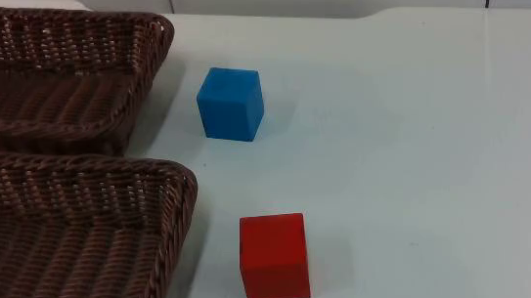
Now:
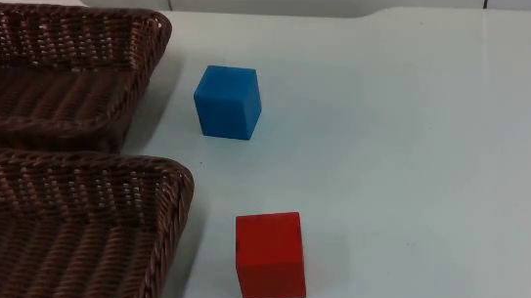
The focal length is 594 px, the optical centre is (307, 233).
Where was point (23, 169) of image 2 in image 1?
[28, 173]
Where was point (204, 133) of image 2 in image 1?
[207, 135]
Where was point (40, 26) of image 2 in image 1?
[43, 31]
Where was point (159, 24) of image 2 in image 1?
[162, 27]
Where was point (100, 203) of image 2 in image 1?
[104, 206]
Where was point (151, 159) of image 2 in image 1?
[154, 162]
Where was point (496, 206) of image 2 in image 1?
[499, 205]
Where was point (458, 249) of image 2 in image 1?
[461, 249]
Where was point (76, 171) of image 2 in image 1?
[80, 174]
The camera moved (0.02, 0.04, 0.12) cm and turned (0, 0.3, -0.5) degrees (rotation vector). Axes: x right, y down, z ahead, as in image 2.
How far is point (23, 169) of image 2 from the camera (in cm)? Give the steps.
Match in image 1: (28, 173)
Lens distortion: small
Without the rotation = (28, 173) rotated by (0, -0.3, 0.5) degrees = (25, 170)
Shift in x = 25 − 23 = 2 px, too small to triangulate
Depth ≈ 49.6 cm
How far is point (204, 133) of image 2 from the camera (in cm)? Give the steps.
Match in image 1: (207, 135)
Lens distortion: small
Without the rotation = (207, 135) rotated by (0, -0.3, 0.5) degrees = (205, 134)
Shift in x = 205 − 204 = 1 px, too small to triangulate
Depth ≈ 59.7 cm
